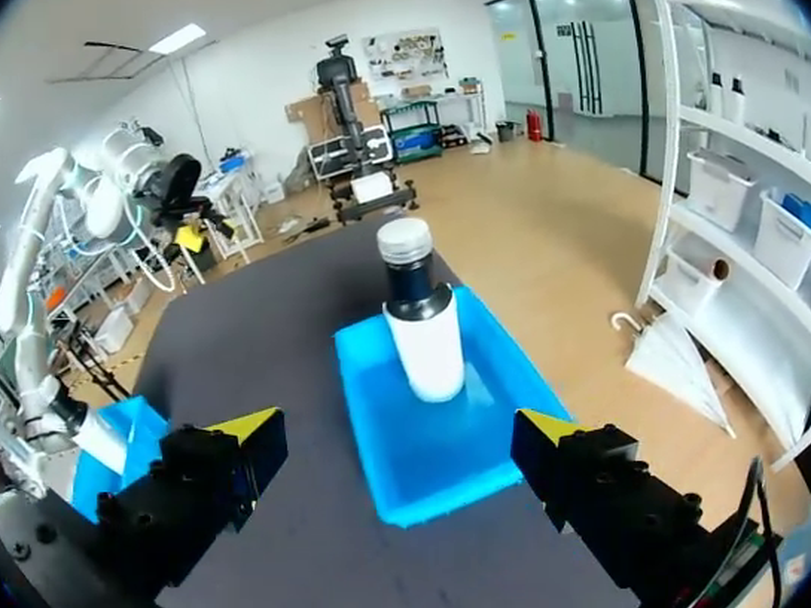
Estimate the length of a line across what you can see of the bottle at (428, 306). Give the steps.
Physical span ≈ 6.1 cm
Edge pixels: (387, 322), (454, 298)
Apparent span = √((454 − 387)² + (322 − 298)²) = 71 px
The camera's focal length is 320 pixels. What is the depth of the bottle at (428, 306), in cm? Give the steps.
Depth = focal length × physical span ÷ apparent span = 320 × 6.1 ÷ 71 = 27.5 cm
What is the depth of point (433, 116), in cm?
366.3
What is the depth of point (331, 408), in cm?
36.6
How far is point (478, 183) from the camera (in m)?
2.756
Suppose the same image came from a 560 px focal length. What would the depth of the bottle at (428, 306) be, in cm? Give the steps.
Depth = focal length × physical span ÷ apparent span = 560 × 6.1 ÷ 71 = 48.1 cm
